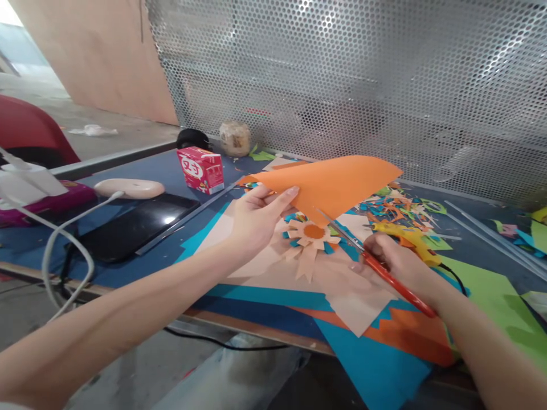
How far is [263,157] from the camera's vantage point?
1.994 feet

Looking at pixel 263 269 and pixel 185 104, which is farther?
pixel 185 104

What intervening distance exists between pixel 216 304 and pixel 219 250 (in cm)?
9.6

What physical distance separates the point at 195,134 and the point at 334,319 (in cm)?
60.7

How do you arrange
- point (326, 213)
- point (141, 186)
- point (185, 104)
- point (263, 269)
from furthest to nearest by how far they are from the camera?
1. point (185, 104)
2. point (141, 186)
3. point (263, 269)
4. point (326, 213)

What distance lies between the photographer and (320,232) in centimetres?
32.4

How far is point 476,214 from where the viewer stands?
45.3 cm

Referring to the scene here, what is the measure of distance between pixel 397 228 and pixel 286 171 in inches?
11.20

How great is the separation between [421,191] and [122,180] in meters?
0.781

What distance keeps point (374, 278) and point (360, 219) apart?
0.219 metres

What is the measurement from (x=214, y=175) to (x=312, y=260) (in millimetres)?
282

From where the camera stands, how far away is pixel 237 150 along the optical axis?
568 millimetres

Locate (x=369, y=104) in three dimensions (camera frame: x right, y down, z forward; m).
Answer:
(0.684, -0.945, 1.177)

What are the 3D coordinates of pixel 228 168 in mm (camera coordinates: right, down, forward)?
(-122, -135, 524)

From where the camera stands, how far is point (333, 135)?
1006 millimetres

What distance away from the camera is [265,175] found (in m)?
0.227

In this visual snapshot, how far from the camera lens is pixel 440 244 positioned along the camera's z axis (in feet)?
1.091

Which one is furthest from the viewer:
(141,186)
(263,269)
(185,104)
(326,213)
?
(185,104)

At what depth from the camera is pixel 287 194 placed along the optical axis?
0.219 m

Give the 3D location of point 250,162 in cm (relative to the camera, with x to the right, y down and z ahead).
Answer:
(-6.5, -17.0, 56.7)

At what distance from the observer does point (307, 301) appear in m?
0.229
